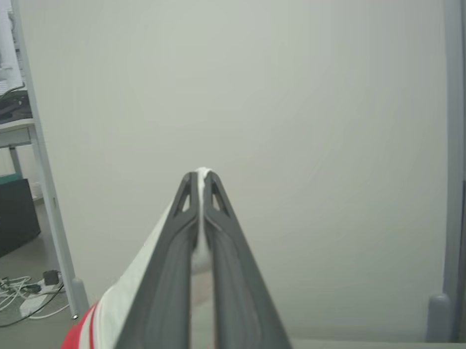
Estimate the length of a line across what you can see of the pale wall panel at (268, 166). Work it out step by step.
Real size ≈ 95.1 cm
Edge pixels: (51, 166), (446, 166)
Apparent size = 446 - 51 = 395 px
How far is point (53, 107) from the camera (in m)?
0.645
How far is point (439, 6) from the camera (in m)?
0.412
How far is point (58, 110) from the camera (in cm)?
64.3
